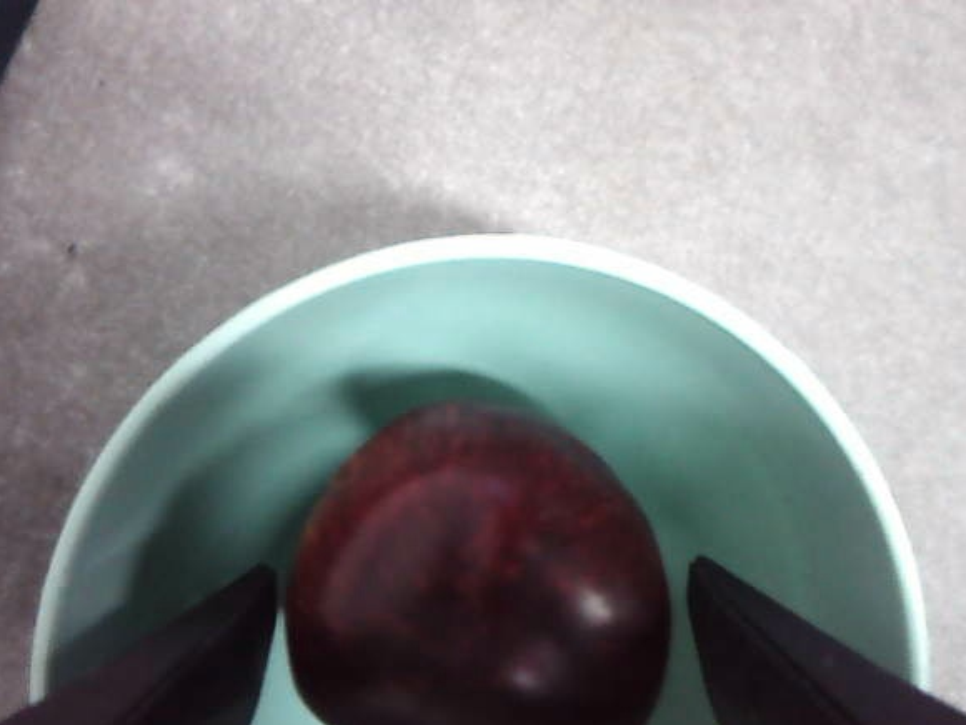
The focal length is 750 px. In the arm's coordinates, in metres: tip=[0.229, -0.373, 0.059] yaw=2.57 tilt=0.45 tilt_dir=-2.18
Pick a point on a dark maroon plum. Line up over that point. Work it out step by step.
Dark maroon plum: at (473, 607)
Where the gripper would land: (492, 582)
Offset right in the image ≈ -0.003 m
Offset up in the image ≈ 0.001 m
Image right, in the arm's axes = (cos(yaw), sin(yaw)) = (cos(2.57), sin(2.57)) = (-0.841, 0.541)
Image up, in the arm's axes = (-sin(yaw), cos(yaw)) = (-0.541, -0.841)
Move = offset right × image right + offset up × image up = -0.003 × (-0.841, 0.541) + 0.001 × (-0.541, -0.841) = (0.002, -0.002) m
Goal = tip + move = (0.229, -0.373) + (0.002, -0.002) = (0.231, -0.375) m
Length of the move = √(0.002² + (-0.002)²) = 0.003 m
Already lined up (within 0.02 m)? 0.003 < 0.02, so yes
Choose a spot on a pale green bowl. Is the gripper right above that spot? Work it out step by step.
Pale green bowl: at (490, 252)
Where the gripper would land: (492, 582)
Offset right in the image ≈ 0.000 m
Offset up in the image ≈ 0.049 m
Image right, in the arm's axes = (cos(yaw), sin(yaw)) = (cos(2.57), sin(2.57)) = (-0.841, 0.541)
Image up, in the arm's axes = (-sin(yaw), cos(yaw)) = (-0.541, -0.841)
Move = offset right × image right + offset up × image up = 0.000 × (-0.841, 0.541) + 0.049 × (-0.541, -0.841) = (-0.027, -0.041) m
Goal = tip + move = (0.229, -0.373) + (-0.027, -0.041) = (0.202, -0.414) m
Length of the move = √((-0.027)² + (-0.041)²) = 0.049 m
Lined up (within 0.02 m)? 0.049 ≥ 0.02, so no
